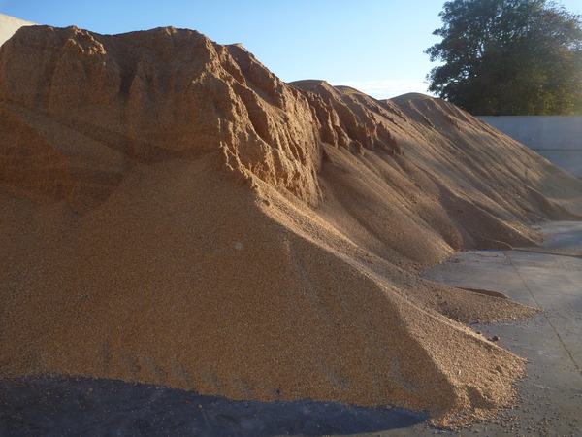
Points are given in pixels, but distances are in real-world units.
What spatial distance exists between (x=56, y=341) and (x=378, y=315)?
8.65ft

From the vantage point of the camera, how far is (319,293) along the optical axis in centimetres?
450

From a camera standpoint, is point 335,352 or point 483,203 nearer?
point 335,352

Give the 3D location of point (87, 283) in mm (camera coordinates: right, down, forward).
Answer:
(-1817, 577, 4637)

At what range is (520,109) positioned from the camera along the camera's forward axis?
25.7 metres

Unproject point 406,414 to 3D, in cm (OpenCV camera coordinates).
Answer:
(80, 135, 357)

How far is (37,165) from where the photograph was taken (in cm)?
545

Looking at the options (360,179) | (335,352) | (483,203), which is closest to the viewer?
(335,352)

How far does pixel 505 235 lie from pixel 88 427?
8.82 meters

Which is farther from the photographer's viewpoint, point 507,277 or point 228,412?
point 507,277

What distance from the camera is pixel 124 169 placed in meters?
5.62

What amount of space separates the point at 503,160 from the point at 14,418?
1587 centimetres

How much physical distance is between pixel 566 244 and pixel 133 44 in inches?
345

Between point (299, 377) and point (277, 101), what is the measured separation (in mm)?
5160

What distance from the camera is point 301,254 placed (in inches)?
189

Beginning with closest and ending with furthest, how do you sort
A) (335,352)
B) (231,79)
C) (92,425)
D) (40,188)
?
(92,425)
(335,352)
(40,188)
(231,79)

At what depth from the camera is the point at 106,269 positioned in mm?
4734

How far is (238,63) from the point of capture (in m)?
8.16

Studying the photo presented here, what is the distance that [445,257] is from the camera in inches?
335

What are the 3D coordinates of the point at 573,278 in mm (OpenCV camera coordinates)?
(4139, 873, 7590)

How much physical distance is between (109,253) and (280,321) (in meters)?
1.83

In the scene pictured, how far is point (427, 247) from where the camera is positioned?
8.34 m

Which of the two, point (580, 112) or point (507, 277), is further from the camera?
point (580, 112)
